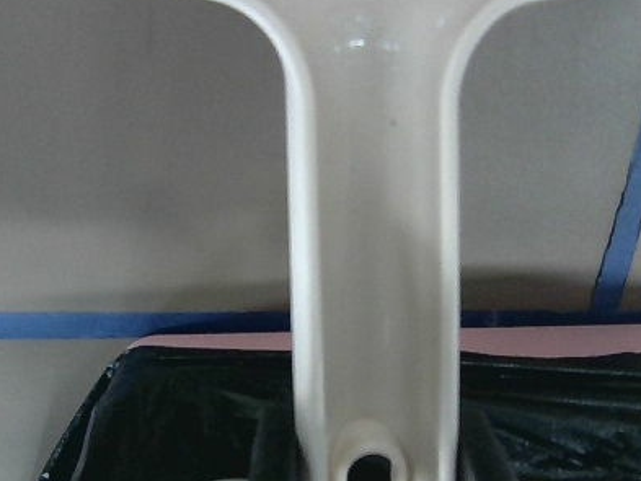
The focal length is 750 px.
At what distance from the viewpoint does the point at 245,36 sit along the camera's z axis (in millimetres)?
212

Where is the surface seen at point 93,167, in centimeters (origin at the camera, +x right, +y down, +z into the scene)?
(-6.6, -2.1, 22.1)

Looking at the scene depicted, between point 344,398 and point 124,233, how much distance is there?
111 mm

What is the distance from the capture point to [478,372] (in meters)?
0.204

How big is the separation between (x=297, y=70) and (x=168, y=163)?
0.094 meters

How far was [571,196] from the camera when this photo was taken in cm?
24.3

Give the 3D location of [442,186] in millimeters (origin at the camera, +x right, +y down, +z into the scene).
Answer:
(23, -10, 141)

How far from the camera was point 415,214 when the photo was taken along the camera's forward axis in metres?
0.142

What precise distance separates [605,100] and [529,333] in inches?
3.09

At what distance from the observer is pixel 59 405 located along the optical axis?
0.247 m

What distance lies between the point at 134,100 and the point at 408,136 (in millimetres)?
103

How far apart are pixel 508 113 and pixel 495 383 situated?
0.272 ft

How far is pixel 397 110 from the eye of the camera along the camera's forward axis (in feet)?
0.465

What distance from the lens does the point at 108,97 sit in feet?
0.703

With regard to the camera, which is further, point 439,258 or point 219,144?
point 219,144

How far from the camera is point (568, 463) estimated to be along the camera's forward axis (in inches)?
7.25

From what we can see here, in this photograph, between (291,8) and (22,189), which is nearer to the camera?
(291,8)

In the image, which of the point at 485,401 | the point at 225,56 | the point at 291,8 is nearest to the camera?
the point at 291,8

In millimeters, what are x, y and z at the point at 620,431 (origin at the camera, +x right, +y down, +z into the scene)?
(74, 47, 184)

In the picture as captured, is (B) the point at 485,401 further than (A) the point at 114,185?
No

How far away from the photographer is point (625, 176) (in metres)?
0.243

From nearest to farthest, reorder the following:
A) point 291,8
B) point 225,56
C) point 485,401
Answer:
point 291,8
point 485,401
point 225,56
